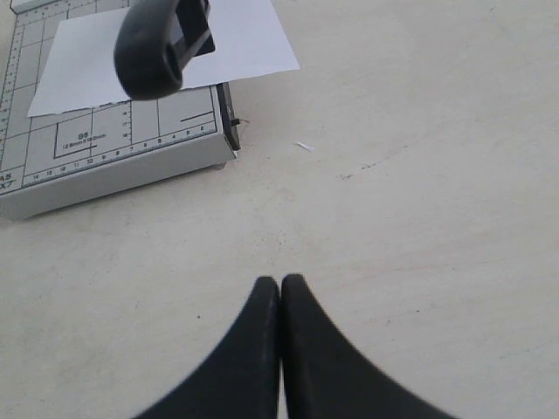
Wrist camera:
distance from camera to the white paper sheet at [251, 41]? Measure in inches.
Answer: 12.7 inches.
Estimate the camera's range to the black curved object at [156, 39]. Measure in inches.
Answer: 5.4 inches.
